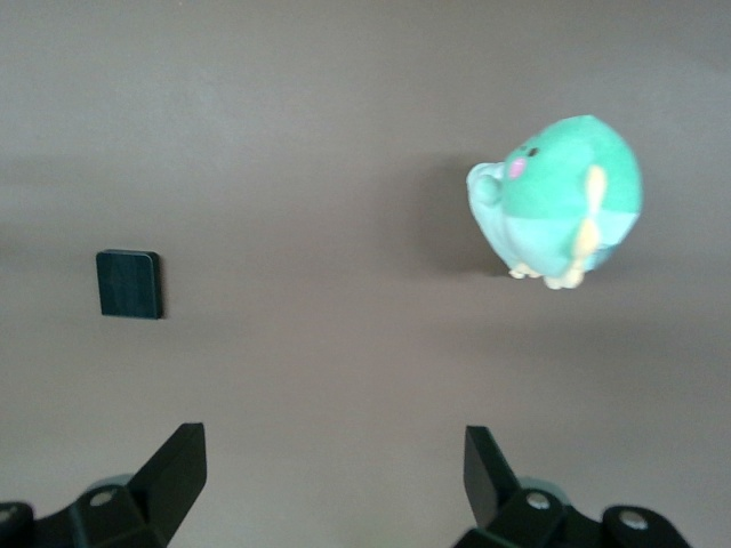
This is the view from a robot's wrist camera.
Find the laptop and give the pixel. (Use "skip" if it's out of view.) skip
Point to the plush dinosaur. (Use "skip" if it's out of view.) (559,199)
